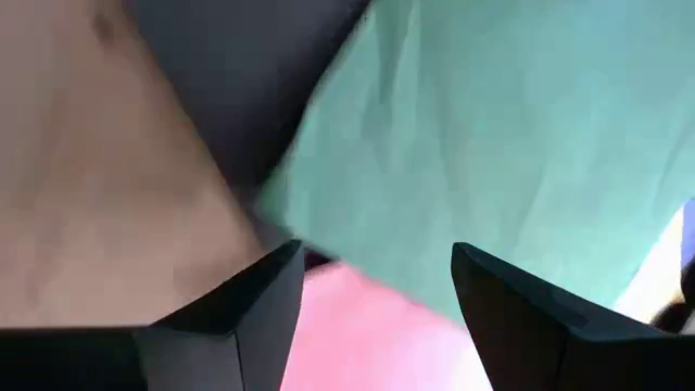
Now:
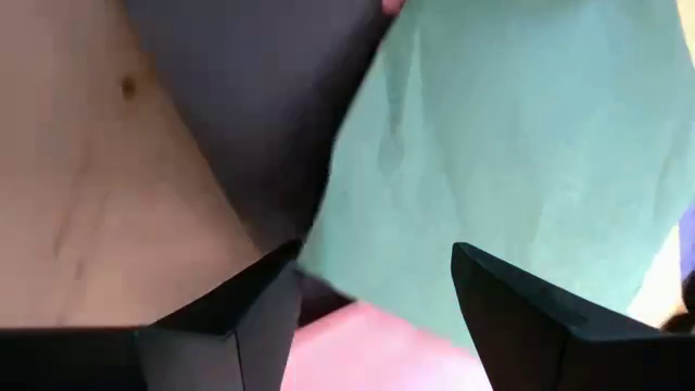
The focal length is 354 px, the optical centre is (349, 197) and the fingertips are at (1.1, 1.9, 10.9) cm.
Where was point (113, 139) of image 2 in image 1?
[87, 89]
